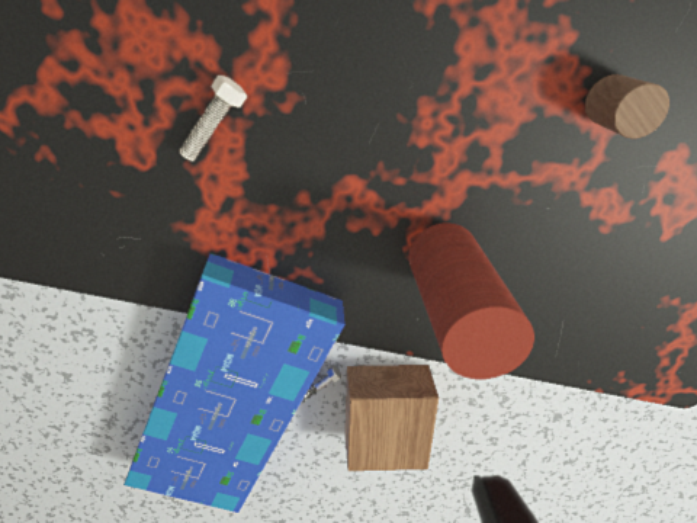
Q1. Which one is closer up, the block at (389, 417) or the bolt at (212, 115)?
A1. The bolt

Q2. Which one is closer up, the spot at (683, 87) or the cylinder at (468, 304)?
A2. The cylinder at (468, 304)

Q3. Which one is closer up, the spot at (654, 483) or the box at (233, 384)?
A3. The box at (233, 384)

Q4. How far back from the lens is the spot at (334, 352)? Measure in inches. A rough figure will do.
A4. 11 inches

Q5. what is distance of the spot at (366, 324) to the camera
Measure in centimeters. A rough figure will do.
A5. 28 centimeters

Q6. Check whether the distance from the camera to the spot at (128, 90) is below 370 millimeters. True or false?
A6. True

